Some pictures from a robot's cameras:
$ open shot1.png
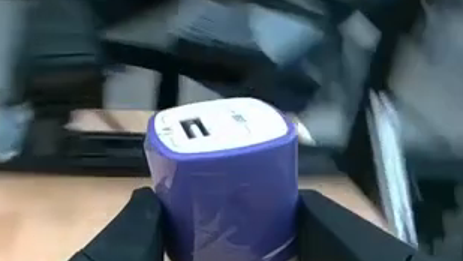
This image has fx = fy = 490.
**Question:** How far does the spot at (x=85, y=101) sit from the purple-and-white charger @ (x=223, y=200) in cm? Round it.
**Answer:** 45 cm.

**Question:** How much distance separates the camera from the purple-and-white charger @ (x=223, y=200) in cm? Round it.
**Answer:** 9 cm.

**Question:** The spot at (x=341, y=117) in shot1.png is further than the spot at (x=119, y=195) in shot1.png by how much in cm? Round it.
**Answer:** 10 cm.

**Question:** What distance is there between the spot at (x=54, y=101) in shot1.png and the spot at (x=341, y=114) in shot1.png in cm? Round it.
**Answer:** 33 cm.

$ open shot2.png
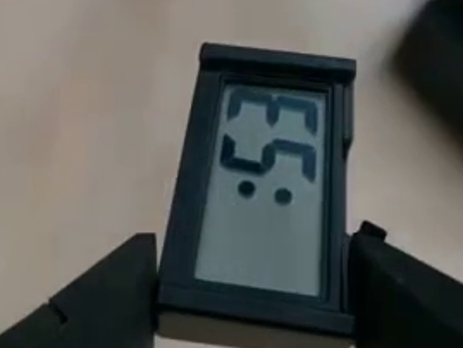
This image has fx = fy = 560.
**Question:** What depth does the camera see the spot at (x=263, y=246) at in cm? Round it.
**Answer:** 10 cm.

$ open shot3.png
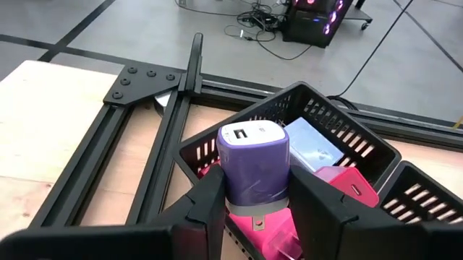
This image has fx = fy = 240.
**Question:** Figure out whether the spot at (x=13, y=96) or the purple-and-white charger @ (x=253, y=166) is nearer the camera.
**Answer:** The purple-and-white charger @ (x=253, y=166).

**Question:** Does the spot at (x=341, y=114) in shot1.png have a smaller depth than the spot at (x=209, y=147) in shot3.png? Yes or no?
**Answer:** No.

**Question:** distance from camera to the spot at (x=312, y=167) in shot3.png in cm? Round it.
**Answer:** 20 cm.

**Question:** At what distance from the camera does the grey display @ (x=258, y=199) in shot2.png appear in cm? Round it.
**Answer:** 11 cm.

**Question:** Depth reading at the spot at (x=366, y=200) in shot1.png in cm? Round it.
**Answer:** 57 cm.

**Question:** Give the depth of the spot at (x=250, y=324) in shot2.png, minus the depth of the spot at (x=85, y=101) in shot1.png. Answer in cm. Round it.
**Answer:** -42 cm.

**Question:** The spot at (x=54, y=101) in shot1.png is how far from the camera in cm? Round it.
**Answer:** 50 cm.

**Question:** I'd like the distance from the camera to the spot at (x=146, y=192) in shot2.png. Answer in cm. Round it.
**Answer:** 23 cm.

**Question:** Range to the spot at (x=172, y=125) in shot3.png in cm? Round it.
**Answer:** 21 cm.

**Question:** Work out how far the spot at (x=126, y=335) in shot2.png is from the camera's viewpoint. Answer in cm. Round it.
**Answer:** 7 cm.

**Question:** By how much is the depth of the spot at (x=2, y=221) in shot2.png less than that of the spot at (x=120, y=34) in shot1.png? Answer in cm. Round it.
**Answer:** 59 cm.

